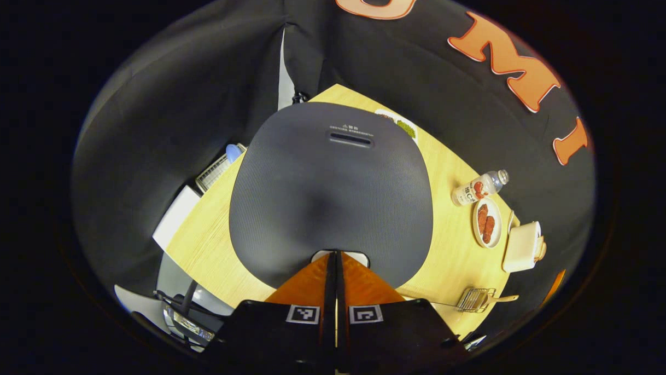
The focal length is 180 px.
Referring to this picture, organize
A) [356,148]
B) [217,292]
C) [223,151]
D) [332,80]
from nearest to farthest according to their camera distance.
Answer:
1. [356,148]
2. [217,292]
3. [332,80]
4. [223,151]

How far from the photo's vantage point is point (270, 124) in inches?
7.10

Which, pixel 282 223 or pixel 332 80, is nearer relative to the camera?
pixel 282 223

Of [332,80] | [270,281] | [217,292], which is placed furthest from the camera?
[332,80]

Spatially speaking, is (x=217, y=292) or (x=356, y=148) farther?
(x=217, y=292)

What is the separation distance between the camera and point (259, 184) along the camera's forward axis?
156 millimetres

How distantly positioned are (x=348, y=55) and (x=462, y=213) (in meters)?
0.737

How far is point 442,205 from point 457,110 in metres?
0.363

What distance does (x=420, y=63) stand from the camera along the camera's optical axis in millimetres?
352

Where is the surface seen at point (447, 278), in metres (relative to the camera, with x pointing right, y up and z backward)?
(0.306, -0.279, -0.334)

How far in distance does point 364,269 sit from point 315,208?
2.93 inches

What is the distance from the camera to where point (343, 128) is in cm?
19.1

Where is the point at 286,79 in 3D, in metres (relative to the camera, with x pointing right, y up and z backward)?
(-0.279, 0.738, -0.834)

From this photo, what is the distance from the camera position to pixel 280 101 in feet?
3.460

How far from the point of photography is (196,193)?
0.752 m

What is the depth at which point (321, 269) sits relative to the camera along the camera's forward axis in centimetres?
11.7

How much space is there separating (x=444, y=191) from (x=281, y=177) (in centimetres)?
46.5

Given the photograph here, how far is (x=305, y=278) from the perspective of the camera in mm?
101

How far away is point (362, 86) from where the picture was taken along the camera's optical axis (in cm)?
56.4

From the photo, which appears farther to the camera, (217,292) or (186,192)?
(186,192)

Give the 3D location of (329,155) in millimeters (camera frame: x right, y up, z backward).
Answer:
(-3, 38, -177)

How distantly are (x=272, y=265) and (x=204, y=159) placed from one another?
37.52 inches

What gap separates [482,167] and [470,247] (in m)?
0.379
